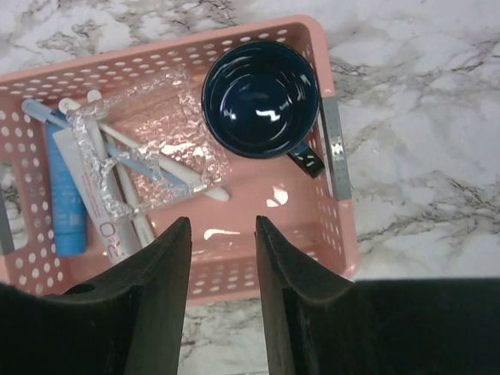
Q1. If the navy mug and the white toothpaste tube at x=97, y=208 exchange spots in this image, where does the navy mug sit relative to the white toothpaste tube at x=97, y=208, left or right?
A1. left

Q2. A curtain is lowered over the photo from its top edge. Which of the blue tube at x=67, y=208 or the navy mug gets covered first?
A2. the navy mug

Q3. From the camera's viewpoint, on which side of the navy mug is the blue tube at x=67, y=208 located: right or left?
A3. left

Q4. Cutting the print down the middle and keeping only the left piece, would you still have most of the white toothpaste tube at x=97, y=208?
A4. yes

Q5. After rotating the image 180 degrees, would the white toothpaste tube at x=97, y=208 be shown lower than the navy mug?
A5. no

